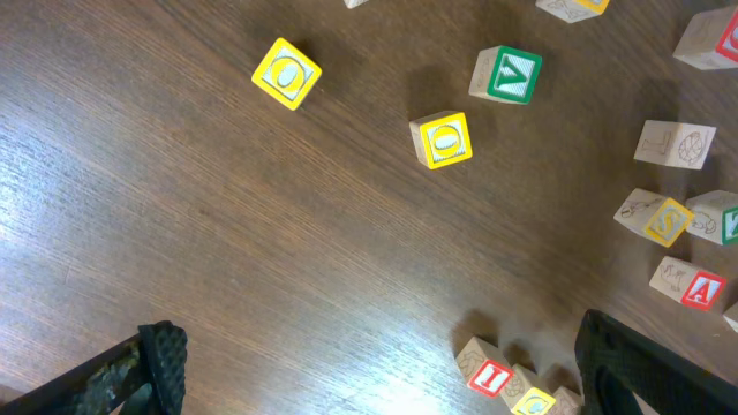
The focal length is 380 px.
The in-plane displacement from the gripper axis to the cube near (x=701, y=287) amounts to 26.9 centimeters right and 11.8 centimeters down.
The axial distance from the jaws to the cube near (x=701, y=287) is 17.1 centimeters.
